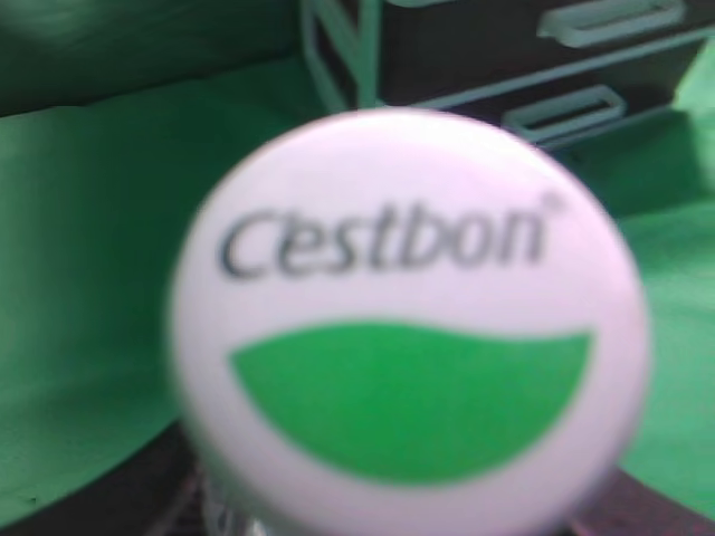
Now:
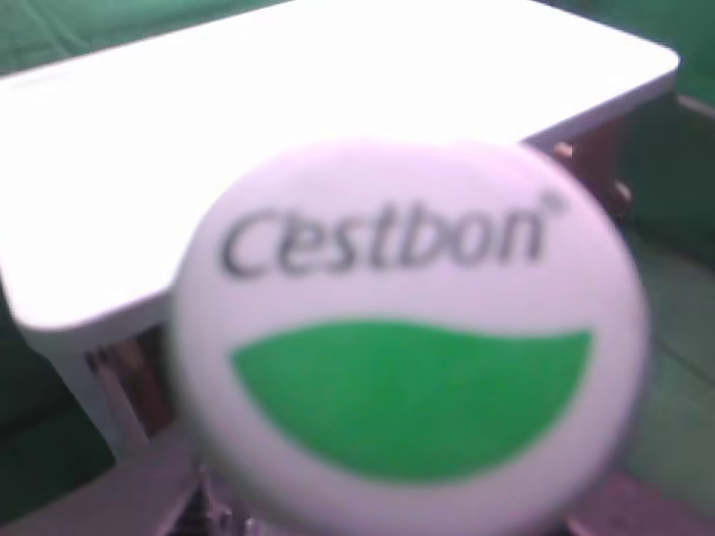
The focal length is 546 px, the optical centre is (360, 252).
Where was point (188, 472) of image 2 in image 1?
on the gripper
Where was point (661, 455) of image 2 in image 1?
out of view
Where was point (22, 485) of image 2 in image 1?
[290, 107]
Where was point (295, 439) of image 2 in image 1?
moved
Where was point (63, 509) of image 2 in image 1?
on the gripper
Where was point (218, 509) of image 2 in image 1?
on the gripper
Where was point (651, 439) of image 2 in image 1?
out of view
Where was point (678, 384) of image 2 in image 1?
out of view
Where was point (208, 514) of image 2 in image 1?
on the gripper
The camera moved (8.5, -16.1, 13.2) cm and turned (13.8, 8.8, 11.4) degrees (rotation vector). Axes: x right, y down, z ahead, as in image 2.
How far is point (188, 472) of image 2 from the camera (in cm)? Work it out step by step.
Match in image 1: it moves with the camera, so can't triangulate
Depth by eye: about 7.4 cm
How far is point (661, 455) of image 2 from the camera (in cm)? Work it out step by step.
Match in image 1: out of view, so can't triangulate
Depth by eye: about 37.7 cm
